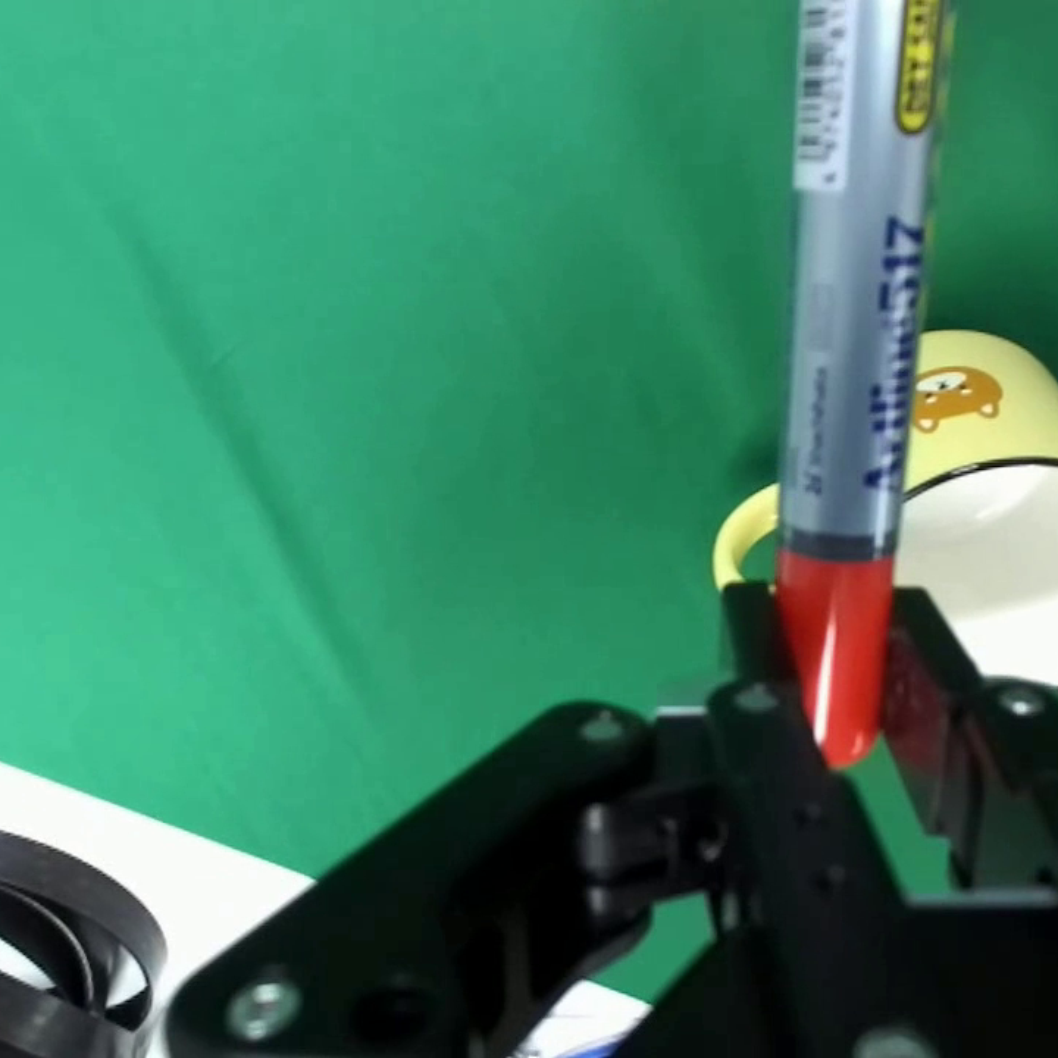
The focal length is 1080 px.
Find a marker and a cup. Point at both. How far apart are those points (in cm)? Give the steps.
Marker: at (855, 368), depth ≈ 13.8 cm
Cup: at (1017, 515), depth ≈ 36.6 cm
Difference across the image ≈ 10.2 cm
Depth difference = 36.6 − 13.8 = 22.8 cm
Distance = √(difference across the image² + depth difference²) = √(10.2² + 22.8²) = 25.0 cm
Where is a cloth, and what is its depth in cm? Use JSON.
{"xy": [400, 354], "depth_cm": 34.8}
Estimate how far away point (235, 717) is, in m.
0.462
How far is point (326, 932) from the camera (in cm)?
8.9
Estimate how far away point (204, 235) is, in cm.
32.3
